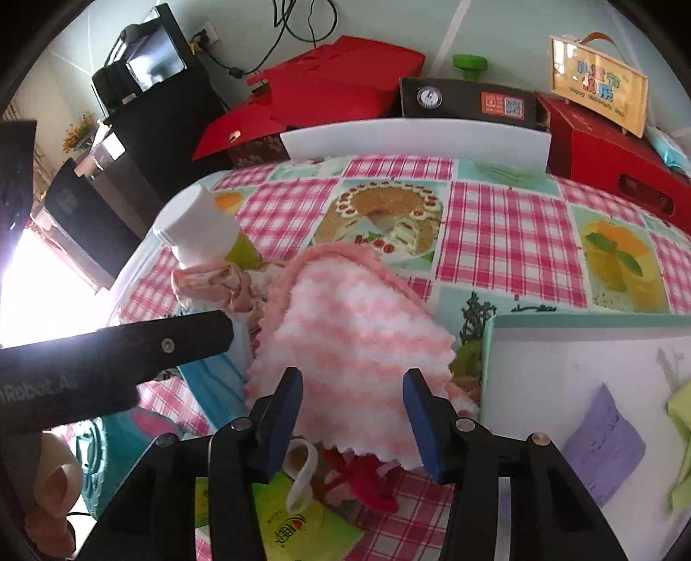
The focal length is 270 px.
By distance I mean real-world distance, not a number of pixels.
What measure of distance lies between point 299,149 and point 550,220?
1.244 ft

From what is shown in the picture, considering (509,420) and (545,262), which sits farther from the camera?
(545,262)

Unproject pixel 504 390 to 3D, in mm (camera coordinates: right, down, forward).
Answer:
(89, 50, 128)

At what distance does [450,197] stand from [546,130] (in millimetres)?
202

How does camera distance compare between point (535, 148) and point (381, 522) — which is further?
point (535, 148)

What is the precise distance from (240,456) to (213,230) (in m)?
0.16

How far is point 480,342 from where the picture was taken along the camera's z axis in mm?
151

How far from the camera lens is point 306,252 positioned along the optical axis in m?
0.18

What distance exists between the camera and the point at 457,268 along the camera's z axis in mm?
183

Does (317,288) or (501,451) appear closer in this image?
(501,451)

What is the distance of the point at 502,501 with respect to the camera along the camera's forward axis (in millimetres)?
93

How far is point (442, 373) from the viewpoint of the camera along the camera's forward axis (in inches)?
4.63

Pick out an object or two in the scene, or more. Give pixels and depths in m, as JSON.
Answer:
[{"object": "white tray", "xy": [562, 345], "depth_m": 0.128}]

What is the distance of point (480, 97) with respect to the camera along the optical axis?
224 mm

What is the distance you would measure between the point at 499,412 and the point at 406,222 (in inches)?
6.61

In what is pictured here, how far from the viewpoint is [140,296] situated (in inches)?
10.87

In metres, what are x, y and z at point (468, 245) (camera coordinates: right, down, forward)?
(0.094, -0.047, 0.192)

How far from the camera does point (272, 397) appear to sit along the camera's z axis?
0.295 feet
